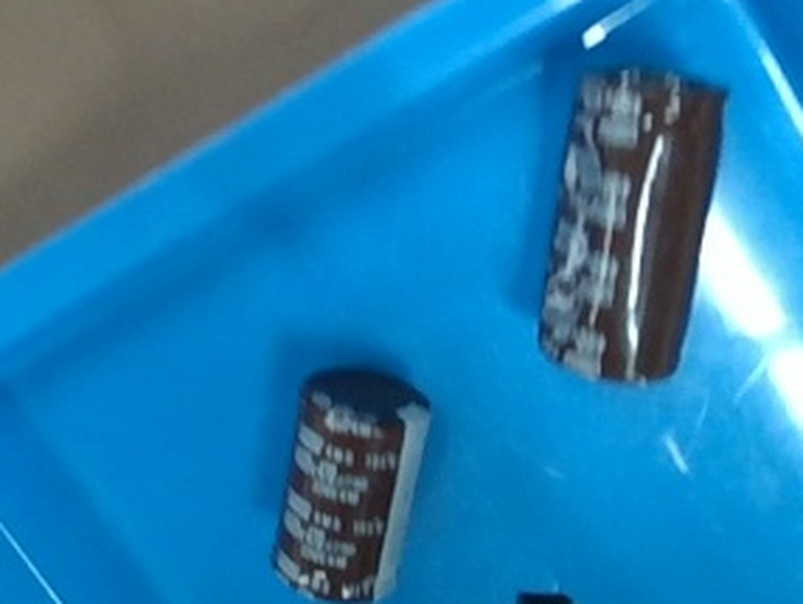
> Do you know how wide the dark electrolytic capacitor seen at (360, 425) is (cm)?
Approximately 2.7 cm.
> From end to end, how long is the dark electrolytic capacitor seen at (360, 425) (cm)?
It's 5.2 cm long.
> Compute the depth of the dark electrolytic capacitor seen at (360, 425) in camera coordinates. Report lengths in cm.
The camera is 23.3 cm from the dark electrolytic capacitor seen at (360, 425).
